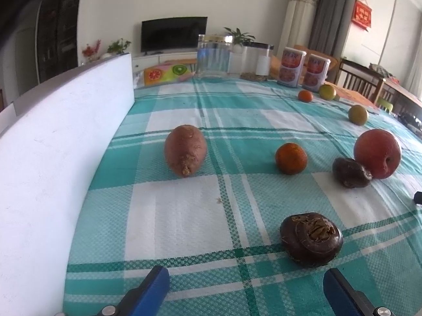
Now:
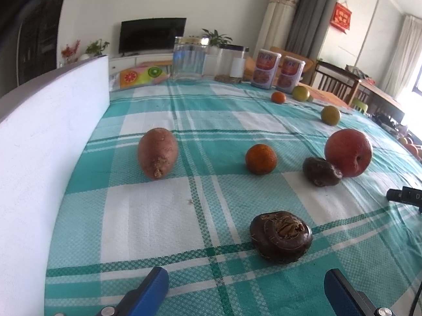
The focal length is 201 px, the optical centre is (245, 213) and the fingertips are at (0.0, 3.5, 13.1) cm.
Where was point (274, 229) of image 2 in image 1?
[306, 232]
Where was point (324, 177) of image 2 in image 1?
[354, 178]
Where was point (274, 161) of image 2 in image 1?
[305, 161]
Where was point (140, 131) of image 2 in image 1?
[167, 128]
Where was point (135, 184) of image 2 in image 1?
[162, 181]
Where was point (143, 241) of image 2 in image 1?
[170, 240]
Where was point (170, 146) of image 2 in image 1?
[198, 143]
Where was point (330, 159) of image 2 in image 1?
[360, 160]
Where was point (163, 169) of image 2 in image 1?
[192, 166]
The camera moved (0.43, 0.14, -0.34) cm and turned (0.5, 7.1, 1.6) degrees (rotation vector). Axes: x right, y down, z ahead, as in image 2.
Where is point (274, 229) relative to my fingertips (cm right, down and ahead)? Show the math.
Match in image 1: (306, 232)
Lens distortion: small
Without the rotation = (306, 232) rotated by (-0.5, -7.1, -1.6) degrees = (280, 232)
Shift in x = 280 − 274 = 6 px, too small to triangulate
Depth ≈ 13.5 cm
Right of the camera = (x − centre x) × depth ÷ focal length = (274 − 245) × 13.5 ÷ 201 = 1.9 cm
Down from the camera = (y − centre y) × depth ÷ focal length = (229 − 213) × 13.5 ÷ 201 = 1.1 cm
Offset = (right, down, depth) − fingertips = (1.9, 1.1, 13.5) − (0.0, 3.5, 13.1) = (1.9, -2.4, 0.4) cm
Between the fingers? no
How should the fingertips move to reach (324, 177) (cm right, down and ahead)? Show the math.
Match in image 1: (354, 178)
Lens distortion: too large to triangulate
Depth ≈ 19.9 cm
Right of the camera ≈ 8.4 cm
Down from the camera ≈ -3.9 cm
Offset = (right, down, depth) − fingertips = (8.4, -3.9, 19.9) − (0.0, 3.5, 13.1) = (8.4, -7.4, 6.8) cm
Between the fingers? no
